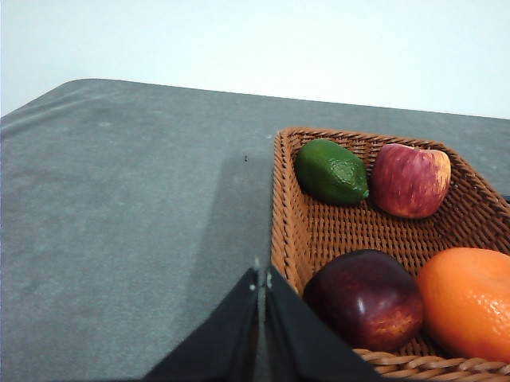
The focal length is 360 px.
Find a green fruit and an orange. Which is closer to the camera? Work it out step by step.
Green fruit: at (331, 171), depth ≈ 35.0 cm
Orange: at (466, 301), depth ≈ 20.6 cm
Compare the depths: 20.6 < 35.0
Answer: orange
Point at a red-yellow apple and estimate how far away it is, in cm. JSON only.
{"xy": [410, 181], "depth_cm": 32.8}
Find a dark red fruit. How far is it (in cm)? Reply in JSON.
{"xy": [365, 299], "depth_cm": 19.6}
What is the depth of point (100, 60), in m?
0.69
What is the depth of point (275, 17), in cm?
64.4
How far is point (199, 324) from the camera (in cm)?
25.1
